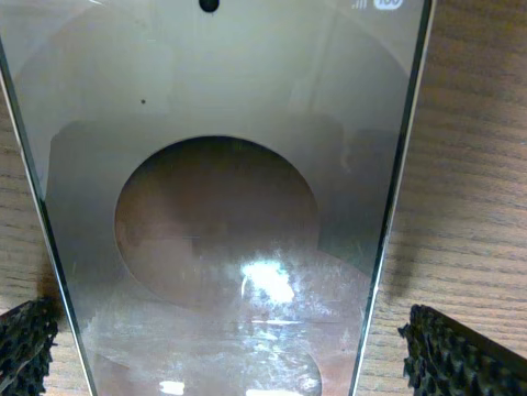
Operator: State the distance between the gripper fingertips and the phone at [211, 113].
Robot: 5.5 cm
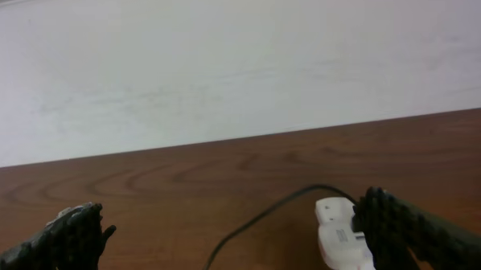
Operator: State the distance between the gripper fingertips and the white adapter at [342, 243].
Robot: 28.3 cm
